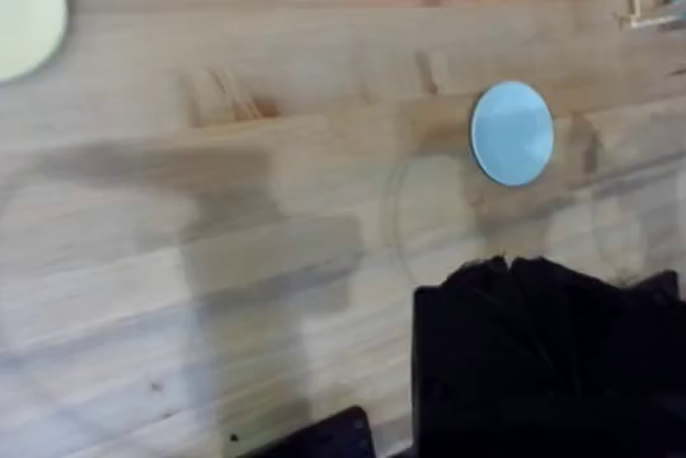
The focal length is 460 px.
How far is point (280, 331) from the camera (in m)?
0.418
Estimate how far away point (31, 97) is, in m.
0.328
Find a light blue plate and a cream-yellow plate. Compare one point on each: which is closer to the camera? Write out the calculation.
Light blue plate: at (512, 120), depth ~ 51.6 cm
Cream-yellow plate: at (32, 18), depth ~ 32.4 cm
Comparison: 32.4 < 51.6
Closer: cream-yellow plate
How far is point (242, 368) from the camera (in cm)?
40.5
